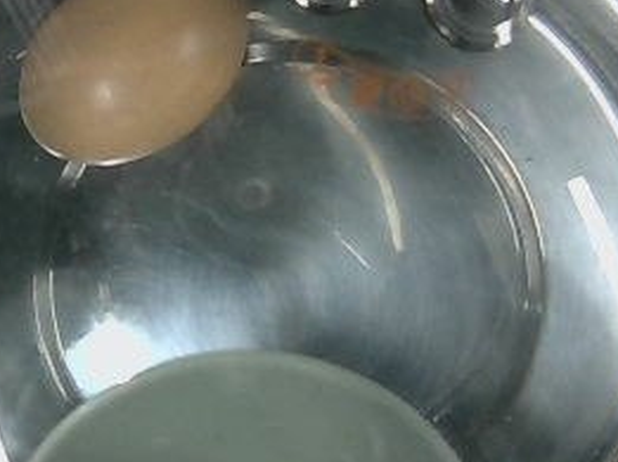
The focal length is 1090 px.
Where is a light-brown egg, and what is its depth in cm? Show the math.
Location: (133, 62)
Edges: (24, 60), (242, 60)
Span in the image = 242 - 24 = 218 px
Physical span ≈ 5.1 cm
Distance = focal length × physical span / span in the image = 1090 × 5.1 / 218 = 25.5 cm
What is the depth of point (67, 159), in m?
0.281
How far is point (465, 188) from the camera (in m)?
0.270
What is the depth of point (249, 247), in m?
0.290
